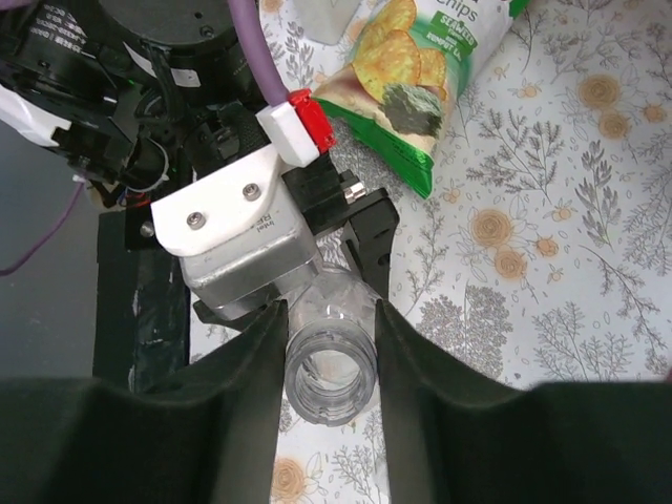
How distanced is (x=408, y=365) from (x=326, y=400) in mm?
57

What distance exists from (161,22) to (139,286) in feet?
1.34

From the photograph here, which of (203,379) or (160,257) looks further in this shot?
(160,257)

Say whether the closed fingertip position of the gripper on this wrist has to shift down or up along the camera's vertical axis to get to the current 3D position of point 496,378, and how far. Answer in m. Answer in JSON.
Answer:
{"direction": "down", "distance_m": 0.096}

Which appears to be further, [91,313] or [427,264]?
[91,313]

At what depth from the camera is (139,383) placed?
1.526 feet

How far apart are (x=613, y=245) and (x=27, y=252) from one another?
0.69 meters

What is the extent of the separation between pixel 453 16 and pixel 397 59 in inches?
2.53

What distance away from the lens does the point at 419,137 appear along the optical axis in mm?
379

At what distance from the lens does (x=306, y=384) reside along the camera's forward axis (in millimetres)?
135

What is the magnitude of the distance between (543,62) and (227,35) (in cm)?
41.5

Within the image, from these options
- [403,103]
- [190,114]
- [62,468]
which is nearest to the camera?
[62,468]

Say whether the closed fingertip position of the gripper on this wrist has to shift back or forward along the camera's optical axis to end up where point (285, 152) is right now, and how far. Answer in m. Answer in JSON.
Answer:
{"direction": "back", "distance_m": 0.022}

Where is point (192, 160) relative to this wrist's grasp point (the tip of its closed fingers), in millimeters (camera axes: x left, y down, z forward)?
(76, -71, 71)

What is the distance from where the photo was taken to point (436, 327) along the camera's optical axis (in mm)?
409

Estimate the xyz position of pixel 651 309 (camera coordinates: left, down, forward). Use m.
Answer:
(-0.288, 0.048, 0.372)

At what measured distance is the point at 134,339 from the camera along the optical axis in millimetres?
478

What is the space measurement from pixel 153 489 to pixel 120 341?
1.632 ft

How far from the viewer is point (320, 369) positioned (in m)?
0.14

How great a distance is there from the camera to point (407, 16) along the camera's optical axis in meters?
0.38

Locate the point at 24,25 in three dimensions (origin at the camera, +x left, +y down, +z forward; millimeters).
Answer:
(151, -112, 198)

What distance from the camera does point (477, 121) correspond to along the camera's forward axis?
0.44m

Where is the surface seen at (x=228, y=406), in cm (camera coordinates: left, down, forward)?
(1.7, 2.4, 6.6)

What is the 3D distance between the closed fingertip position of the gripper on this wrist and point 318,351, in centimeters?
2.2

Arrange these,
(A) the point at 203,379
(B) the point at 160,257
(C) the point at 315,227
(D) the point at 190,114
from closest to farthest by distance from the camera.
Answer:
(A) the point at 203,379, (C) the point at 315,227, (D) the point at 190,114, (B) the point at 160,257

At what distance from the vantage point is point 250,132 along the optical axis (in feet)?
0.64

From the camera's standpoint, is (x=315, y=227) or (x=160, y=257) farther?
(x=160, y=257)
